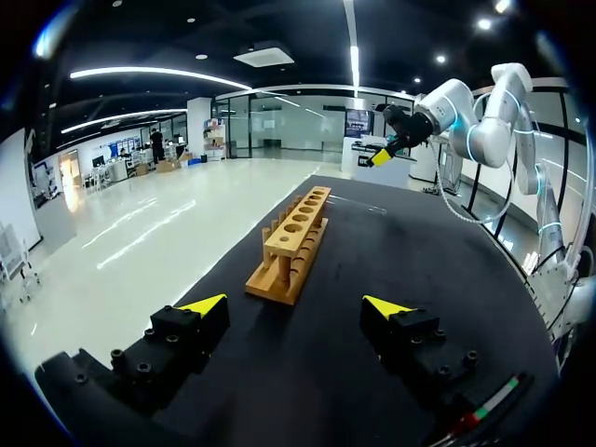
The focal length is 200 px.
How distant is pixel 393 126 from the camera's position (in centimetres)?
38.7

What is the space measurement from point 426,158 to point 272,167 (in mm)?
4160

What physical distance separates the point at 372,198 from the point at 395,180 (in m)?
3.399

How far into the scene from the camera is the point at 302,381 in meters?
0.145

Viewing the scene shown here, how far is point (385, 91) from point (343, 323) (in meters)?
6.212

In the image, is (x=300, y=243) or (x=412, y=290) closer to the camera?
(x=300, y=243)

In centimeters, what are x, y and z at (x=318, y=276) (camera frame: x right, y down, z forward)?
(2.3, 7.4, 29.3)

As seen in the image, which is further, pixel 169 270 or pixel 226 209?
pixel 226 209

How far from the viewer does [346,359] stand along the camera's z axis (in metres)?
0.166

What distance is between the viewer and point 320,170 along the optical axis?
453.7cm

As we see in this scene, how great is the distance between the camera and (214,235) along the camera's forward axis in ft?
6.671

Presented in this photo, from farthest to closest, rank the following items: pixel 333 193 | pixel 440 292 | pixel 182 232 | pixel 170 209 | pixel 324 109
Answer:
pixel 324 109, pixel 170 209, pixel 182 232, pixel 333 193, pixel 440 292

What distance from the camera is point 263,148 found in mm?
6123

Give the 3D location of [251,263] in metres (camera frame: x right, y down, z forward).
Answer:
(-0.085, 0.059, 0.316)

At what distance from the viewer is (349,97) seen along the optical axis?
195.74 inches

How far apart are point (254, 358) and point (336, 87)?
20.274 feet

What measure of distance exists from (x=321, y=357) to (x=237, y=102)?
731.6 cm

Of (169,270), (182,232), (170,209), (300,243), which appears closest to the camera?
(300,243)

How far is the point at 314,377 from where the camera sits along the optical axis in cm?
14.9

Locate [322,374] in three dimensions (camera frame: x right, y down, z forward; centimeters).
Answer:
(1.9, 14.4, 15.2)

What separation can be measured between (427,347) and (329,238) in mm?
346

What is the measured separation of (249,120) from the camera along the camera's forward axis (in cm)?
574.3

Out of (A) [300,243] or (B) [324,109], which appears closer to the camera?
(A) [300,243]
